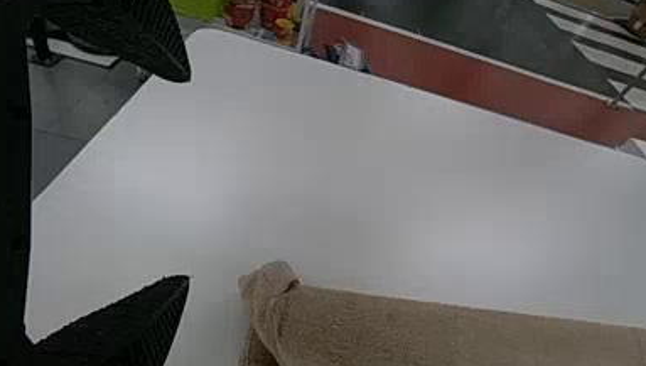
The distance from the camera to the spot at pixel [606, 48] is 443.5 centimetres.
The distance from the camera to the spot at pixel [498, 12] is 429.0 centimetres.
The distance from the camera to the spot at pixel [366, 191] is 40.8 centimetres.
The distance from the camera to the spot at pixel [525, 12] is 462.5 centimetres.
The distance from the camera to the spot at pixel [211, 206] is 34.2 centimetres.
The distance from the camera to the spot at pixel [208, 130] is 41.1 centimetres.
